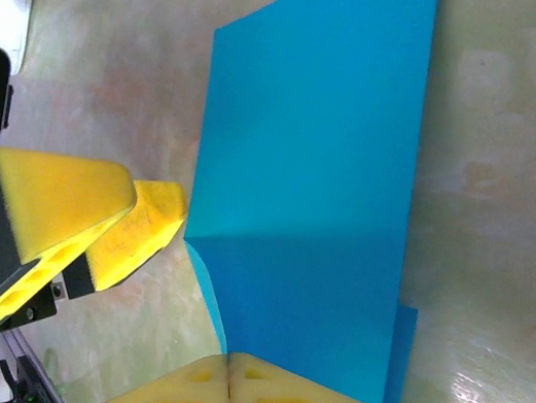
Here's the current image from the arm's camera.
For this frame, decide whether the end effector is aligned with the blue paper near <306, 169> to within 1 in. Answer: nope
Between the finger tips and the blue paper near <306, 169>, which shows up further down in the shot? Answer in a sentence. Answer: In the shot, the finger tips appear further down.
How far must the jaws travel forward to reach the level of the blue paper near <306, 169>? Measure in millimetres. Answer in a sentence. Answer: The blue paper near <306, 169> lies ahead of the gripper tips, along the gripper axis, by 60 mm.
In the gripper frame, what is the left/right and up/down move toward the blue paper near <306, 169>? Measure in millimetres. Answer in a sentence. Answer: Move the gripper 27 mm to the right and 30 mm up.
